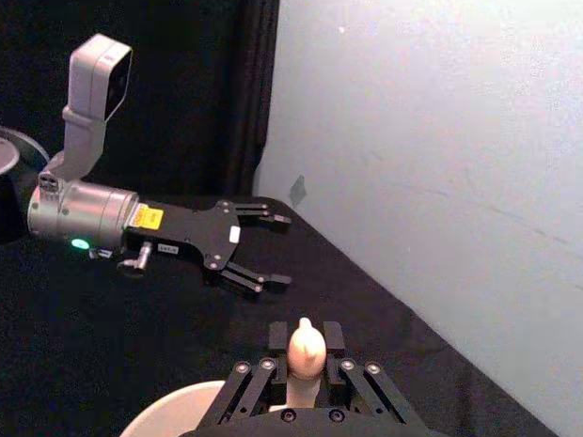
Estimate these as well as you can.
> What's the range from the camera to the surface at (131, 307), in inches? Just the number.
16.5
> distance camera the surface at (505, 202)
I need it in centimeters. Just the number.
40.8
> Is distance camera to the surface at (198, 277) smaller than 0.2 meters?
No
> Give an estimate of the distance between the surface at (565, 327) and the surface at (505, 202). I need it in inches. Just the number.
5.4
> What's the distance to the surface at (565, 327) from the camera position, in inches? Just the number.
14.2
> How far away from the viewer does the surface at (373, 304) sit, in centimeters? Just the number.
52.0
